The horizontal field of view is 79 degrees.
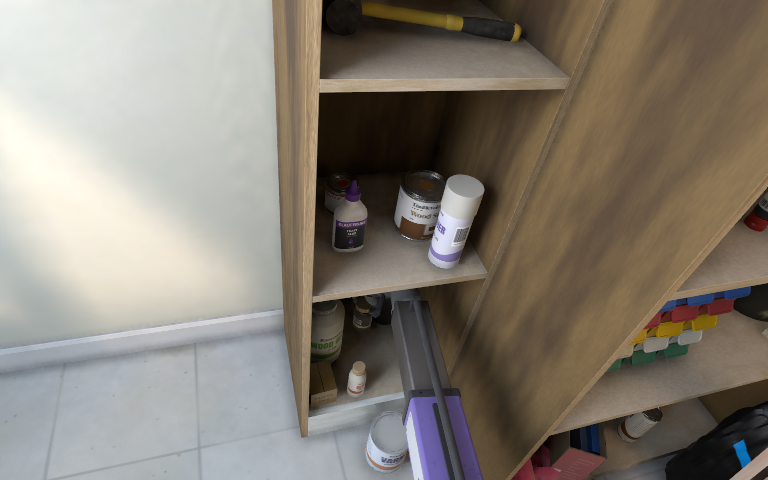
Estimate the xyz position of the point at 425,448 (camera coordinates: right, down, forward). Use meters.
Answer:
(0.067, 0.338, 0.754)

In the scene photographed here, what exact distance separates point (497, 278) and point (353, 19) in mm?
581

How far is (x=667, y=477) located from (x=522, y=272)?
3.091 feet

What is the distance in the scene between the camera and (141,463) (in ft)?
3.93

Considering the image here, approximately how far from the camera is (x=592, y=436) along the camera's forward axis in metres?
1.17

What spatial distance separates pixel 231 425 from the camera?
51.03 inches

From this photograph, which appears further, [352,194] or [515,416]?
[515,416]

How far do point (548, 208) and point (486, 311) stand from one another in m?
0.33

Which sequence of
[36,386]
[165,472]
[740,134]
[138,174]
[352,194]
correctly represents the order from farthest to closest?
[36,386] → [165,472] → [138,174] → [352,194] → [740,134]

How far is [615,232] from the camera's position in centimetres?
65.6

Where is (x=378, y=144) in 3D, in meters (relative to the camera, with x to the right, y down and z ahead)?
(-0.013, -0.230, 1.121)

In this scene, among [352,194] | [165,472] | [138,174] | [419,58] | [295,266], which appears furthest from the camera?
[165,472]

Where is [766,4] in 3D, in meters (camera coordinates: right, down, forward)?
(0.366, -0.225, 0.445)

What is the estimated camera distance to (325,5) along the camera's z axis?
0.66m

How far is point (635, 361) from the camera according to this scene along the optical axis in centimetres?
98.8

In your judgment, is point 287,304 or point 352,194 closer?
point 352,194

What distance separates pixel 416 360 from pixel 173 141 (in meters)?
0.68

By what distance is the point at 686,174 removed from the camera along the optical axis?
1.781 ft

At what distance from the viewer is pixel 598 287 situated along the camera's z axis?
700mm

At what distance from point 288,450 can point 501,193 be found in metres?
0.90

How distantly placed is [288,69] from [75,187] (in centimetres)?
60.7

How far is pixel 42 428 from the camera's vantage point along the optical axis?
1.23 metres

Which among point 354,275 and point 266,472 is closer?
point 354,275
